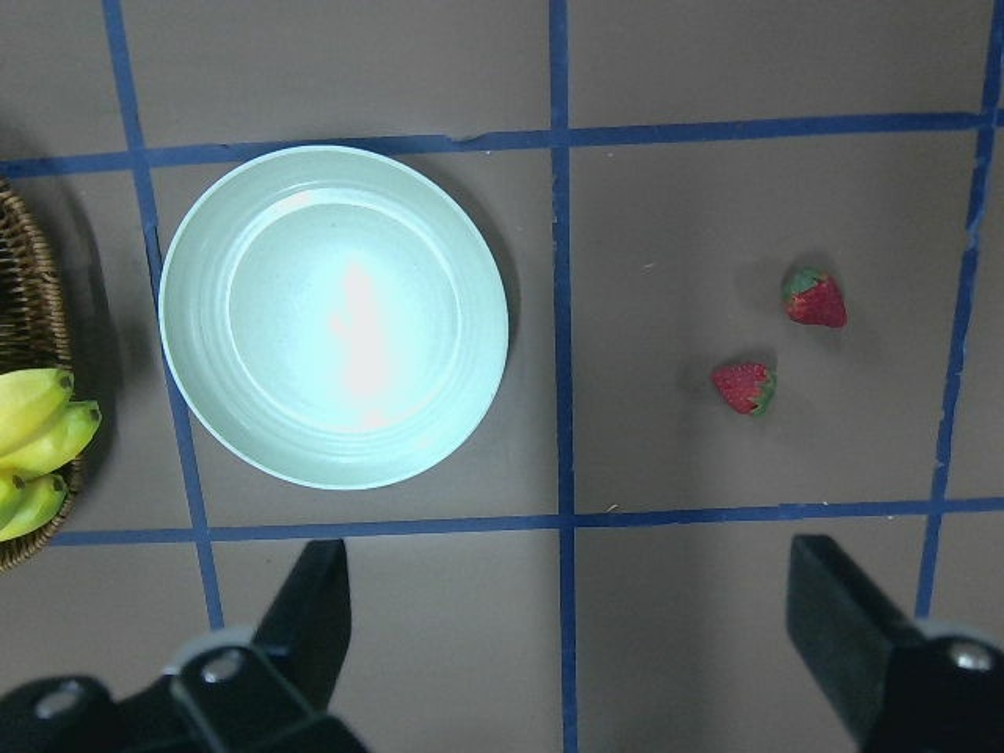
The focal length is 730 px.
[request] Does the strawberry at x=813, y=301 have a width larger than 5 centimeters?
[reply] no
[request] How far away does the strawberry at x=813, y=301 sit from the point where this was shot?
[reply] about 40.8 centimeters
